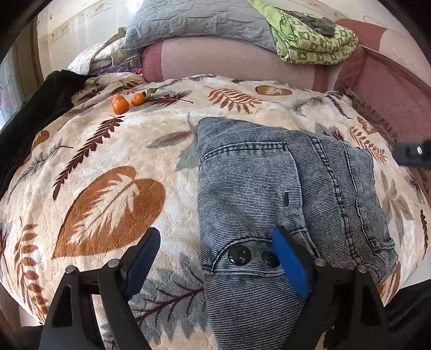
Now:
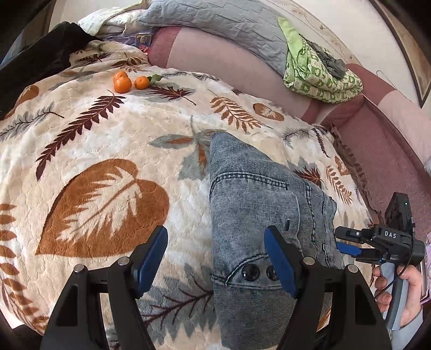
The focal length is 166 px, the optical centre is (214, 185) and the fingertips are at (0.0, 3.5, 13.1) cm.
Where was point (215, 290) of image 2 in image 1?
[204, 279]
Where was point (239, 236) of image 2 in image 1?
[224, 216]
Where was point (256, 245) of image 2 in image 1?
[246, 226]
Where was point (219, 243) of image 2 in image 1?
[203, 228]
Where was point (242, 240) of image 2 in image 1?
[228, 221]
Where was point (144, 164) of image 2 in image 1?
[142, 166]
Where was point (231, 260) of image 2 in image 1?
[216, 243]
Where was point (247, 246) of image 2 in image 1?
[234, 227]
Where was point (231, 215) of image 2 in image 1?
[212, 196]
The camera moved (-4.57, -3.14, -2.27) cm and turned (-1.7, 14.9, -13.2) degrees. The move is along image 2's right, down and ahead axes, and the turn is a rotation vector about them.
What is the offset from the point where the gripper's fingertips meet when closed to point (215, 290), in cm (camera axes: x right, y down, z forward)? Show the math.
In image 1: (204, 279)
Lens distortion: noticeable, but triangulation still works here
Corrected for the turn = (204, 279) rotated by (1.7, -14.9, 13.2) degrees = (137, 269)
Shift in x = 137 - 215 = -78 px
Pixels from centre = 137 - 214 = -77 px
Depth = (focal length · move right - pixels from centre · move ahead) / shift = (166 · (-4.57) - (-77) · (-2.27)) / (-78) = (-758.62 - 174.79) / (-78) = -933.41 / (-78) = 12.0 cm
Right of the camera ≈ 0.0 cm
Down from the camera ≈ 9.0 cm
Offset = (right, down, depth) - fingertips = (0.0, 9.0, 12.0) - (0.0, 3.5, 13.1) = (0.0, 5.5, -1.1) cm
Between the fingers? no
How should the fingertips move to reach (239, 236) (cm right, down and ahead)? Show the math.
In image 1: (224, 216)
Lens distortion: small
Corrected for the turn = (224, 216) rotated by (1.7, -14.9, 13.2) degrees = (174, 208)
Shift in x = 174 - 239 = -65 px
Pixels from centre = 174 - 214 = -40 px
Depth = (focal length · move right - pixels from centre · move ahead) / shift = (166 · (-4.57) - (-40) · (-2.27)) / (-65) = (-758.62 - 90.8) / (-65) = -849.42 / (-65) = 13.1 cm
Right of the camera ≈ 2.0 cm
Down from the camera ≈ 4.3 cm
Offset = (right, down, depth) - fingertips = (2.0, 4.3, 13.1) - (0.0, 3.5, 13.1) = (2.0, 0.8, 0.0) cm
Between the fingers? maybe
